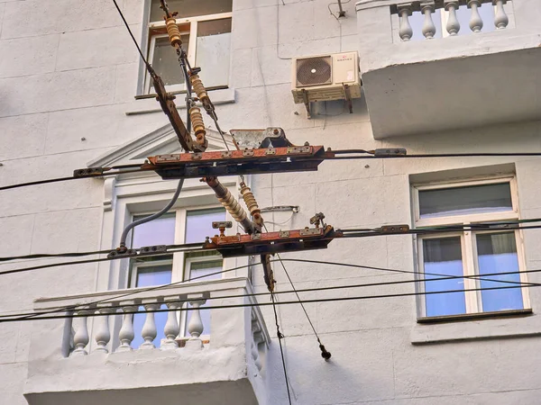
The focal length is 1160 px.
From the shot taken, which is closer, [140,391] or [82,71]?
[140,391]

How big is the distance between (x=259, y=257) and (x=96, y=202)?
2036mm

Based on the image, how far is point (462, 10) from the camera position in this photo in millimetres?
12750

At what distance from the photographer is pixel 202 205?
12.8 m

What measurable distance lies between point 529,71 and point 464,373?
3.15m

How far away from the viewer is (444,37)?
39.3ft

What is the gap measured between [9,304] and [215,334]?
2945mm

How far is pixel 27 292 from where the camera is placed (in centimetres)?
1238

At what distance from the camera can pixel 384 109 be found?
1226 cm

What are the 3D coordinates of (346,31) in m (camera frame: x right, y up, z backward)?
(0.89, 2.00, -13.46)

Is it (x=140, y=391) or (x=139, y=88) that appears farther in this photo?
(x=139, y=88)

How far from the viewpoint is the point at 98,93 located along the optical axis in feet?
45.4

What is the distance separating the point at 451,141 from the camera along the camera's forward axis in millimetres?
12422

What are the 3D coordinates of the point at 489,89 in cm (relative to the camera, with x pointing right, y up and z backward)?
(226, 117, -1195)

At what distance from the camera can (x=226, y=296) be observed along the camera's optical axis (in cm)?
1055

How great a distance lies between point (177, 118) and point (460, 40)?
3803 mm

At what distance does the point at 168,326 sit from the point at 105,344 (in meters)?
0.66

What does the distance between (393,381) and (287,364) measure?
3.50 feet

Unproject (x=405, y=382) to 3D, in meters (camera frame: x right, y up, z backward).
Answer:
(1.28, -1.71, -10.97)

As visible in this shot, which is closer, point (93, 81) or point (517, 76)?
point (517, 76)

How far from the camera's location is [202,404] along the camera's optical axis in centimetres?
1053
